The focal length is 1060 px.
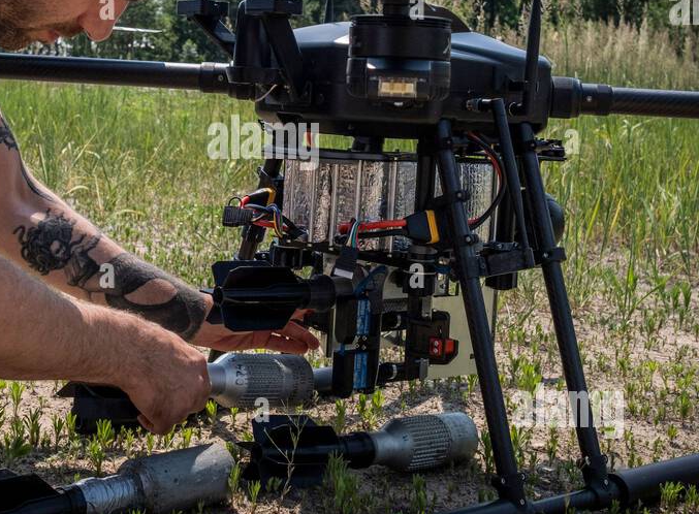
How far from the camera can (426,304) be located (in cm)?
294

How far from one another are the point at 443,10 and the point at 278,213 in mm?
697

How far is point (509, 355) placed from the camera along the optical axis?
14.3 feet

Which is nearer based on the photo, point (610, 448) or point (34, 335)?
point (34, 335)

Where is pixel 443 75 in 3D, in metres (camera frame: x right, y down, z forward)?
(0.22, -0.43, 2.50)

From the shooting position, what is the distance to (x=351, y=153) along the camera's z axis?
277cm

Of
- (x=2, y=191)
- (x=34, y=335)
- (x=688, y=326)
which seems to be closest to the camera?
(x=34, y=335)

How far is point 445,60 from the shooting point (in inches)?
99.1

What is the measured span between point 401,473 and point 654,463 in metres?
0.69

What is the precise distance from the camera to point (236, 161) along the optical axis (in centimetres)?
742

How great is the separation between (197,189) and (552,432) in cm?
410

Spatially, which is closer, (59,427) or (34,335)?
(34,335)

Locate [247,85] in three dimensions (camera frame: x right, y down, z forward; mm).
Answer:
(-275, -462, 2821)

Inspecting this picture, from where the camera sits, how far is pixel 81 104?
8926 mm

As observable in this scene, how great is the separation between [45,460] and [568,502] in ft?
4.69

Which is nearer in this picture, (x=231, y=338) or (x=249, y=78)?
(x=249, y=78)

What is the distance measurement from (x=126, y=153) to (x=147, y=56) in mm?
27245

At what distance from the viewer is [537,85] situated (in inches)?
113

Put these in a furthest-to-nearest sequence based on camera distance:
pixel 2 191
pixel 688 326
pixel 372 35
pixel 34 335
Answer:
1. pixel 688 326
2. pixel 2 191
3. pixel 372 35
4. pixel 34 335

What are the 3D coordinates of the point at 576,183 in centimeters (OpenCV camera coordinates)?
(140, -46, 671)

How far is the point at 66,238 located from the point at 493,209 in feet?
3.99

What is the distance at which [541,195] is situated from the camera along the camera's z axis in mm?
2775

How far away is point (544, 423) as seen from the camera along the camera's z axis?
12.0ft
